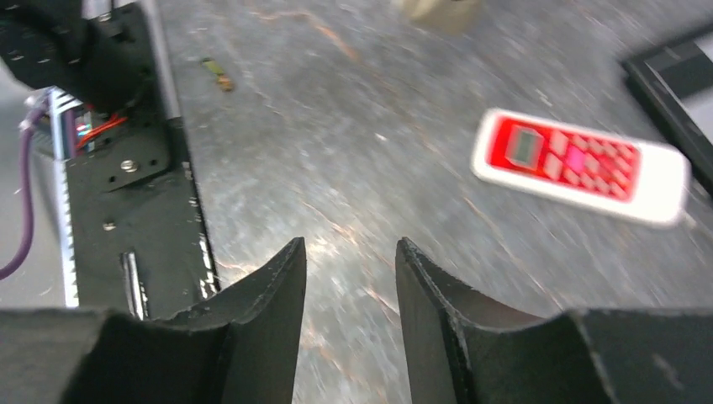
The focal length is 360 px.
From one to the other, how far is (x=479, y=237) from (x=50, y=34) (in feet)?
1.058

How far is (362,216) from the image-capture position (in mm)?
281

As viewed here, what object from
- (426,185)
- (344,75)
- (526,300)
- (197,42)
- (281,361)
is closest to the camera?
(281,361)

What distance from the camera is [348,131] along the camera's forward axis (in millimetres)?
303

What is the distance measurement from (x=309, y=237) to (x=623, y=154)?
23.0 cm

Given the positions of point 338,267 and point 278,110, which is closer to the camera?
point 338,267

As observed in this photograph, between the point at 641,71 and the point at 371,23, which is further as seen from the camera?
the point at 371,23

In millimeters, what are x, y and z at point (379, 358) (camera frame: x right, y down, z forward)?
(17, 108, 251)

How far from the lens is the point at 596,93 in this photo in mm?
279

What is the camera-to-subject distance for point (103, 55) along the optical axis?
288 millimetres

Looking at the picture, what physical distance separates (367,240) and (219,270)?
0.391ft

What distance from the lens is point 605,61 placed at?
0.284m

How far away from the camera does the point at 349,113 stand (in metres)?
0.308

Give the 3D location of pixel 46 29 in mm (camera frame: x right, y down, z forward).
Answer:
(-200, -113, 234)

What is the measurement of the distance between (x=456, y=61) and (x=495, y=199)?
123 mm

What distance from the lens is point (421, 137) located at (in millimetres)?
291

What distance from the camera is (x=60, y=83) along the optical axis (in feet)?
0.899
